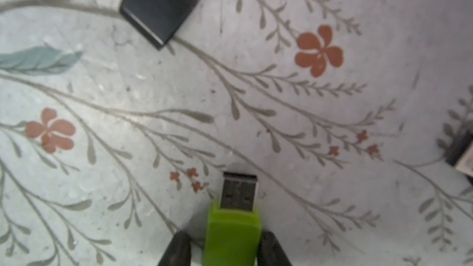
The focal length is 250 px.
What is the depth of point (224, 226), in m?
0.086
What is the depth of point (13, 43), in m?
0.074
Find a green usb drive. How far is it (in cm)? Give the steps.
Pixel: (235, 219)
Edges: (205, 239), (258, 245)
Size in the image = √((258 - 205)² + (245 - 239)²) = 53 px
Real size ≈ 1.9 cm
Depth = focal length · real size / size in the image = 250 · 1.9 / 53 = 9.0 cm
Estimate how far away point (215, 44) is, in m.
0.074
